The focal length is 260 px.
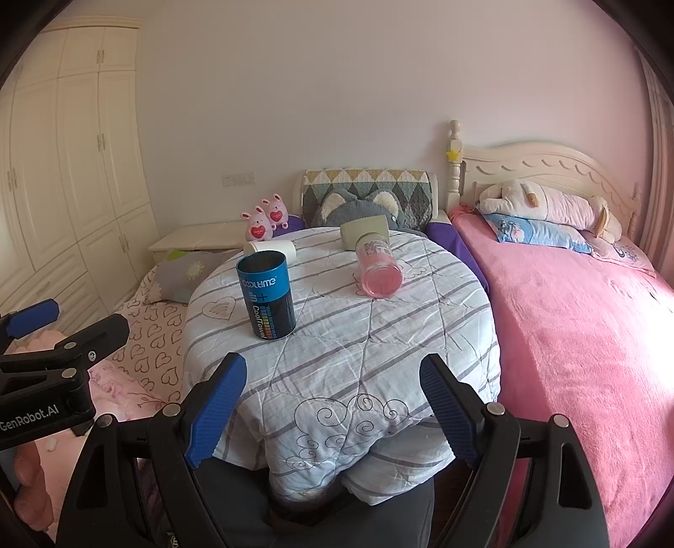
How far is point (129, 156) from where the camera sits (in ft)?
4.55

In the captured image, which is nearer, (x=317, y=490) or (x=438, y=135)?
(x=317, y=490)

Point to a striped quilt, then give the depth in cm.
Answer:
[358, 337], 34.8 cm

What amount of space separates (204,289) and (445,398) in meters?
0.50

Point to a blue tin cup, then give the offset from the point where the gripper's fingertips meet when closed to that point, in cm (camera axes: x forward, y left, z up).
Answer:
(266, 295), offset (18.4, 8.1, 2.8)

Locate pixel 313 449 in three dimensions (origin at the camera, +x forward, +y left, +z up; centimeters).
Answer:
(26.8, 2.2, -19.1)

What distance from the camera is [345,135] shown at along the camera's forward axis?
1.27 metres

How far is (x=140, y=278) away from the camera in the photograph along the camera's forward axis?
1.74m

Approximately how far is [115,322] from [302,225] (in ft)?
4.00

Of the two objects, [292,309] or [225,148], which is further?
[225,148]

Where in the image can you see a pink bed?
[590, 337]

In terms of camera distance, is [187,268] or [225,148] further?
[225,148]

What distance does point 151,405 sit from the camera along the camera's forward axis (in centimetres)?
53.9

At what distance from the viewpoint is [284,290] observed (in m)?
0.32

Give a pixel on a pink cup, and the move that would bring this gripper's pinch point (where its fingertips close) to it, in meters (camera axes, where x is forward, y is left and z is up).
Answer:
(377, 269), offset (0.268, -0.070, 0.067)

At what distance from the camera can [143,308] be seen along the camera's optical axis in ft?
3.85

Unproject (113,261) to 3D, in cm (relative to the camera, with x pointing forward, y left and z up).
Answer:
(143.7, 164.9, 20.4)

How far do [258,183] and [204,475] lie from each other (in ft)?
5.18

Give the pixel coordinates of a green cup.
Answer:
(365, 233)

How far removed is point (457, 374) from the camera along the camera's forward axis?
0.919ft

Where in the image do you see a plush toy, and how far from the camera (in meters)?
(548,202), 0.935 meters

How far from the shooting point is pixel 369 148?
4.205 ft

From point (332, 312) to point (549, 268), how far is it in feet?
2.97
